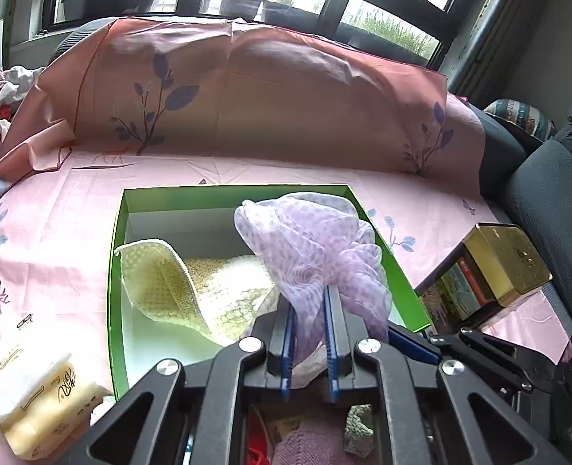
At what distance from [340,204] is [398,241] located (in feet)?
0.969

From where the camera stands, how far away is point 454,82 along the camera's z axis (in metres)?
0.949

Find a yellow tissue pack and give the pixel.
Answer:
[34,400]

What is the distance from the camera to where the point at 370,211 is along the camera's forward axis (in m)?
0.433

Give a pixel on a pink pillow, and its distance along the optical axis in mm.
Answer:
(247, 90), 427 mm

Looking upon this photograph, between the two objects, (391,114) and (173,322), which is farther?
(391,114)

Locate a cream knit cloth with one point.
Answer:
[180, 285]

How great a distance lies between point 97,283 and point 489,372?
33.7 centimetres

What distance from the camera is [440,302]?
0.273 metres

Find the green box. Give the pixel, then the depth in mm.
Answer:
(116, 289), 190 mm

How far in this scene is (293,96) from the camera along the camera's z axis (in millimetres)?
453

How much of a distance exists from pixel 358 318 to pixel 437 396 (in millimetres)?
43

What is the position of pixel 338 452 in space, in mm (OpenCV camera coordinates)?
(36, 179, 164)

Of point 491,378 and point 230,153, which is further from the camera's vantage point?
point 230,153

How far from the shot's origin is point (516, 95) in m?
0.877

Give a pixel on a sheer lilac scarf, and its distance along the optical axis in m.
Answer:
(313, 249), 0.122 m

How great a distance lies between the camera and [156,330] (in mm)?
228

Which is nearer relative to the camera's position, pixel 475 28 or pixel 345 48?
pixel 345 48

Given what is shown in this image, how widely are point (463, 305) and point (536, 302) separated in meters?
0.428

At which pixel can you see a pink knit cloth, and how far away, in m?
(309, 458), 0.145 m

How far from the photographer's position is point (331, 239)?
12.8 centimetres

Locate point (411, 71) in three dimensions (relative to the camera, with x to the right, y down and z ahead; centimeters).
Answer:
(27.9, -37.0, 49.5)

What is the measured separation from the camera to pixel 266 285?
26.2 centimetres
